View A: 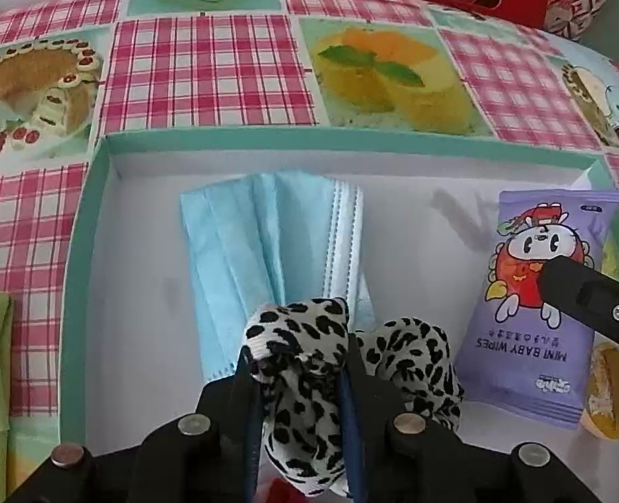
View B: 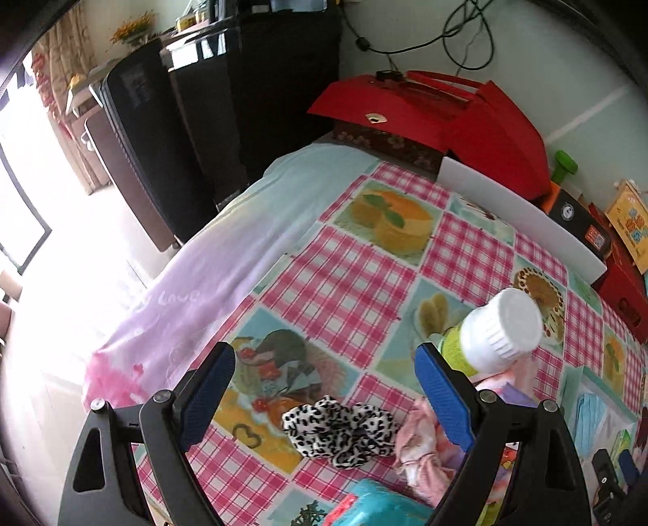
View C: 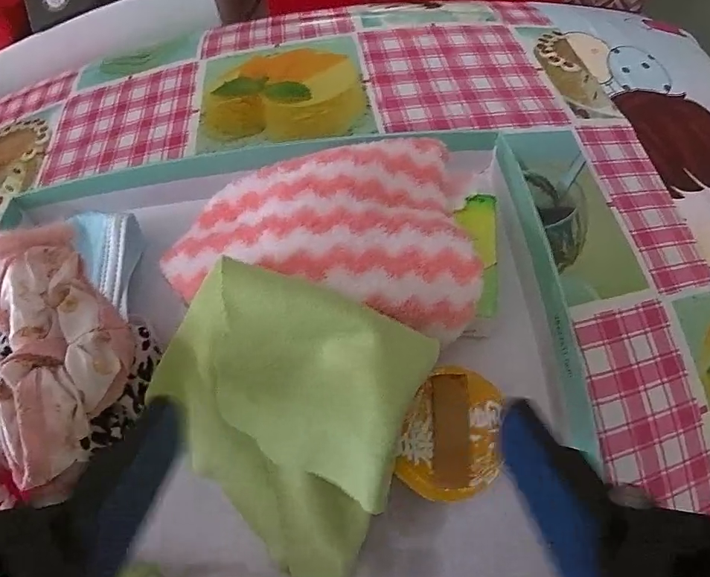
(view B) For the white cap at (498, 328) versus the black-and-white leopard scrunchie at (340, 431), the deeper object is the black-and-white leopard scrunchie.
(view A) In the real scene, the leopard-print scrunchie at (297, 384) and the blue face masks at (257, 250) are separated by 0.065 meters, point to point.
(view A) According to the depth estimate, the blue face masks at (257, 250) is 0.154 meters from the camera.
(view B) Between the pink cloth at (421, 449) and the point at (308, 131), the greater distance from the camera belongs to the point at (308, 131).
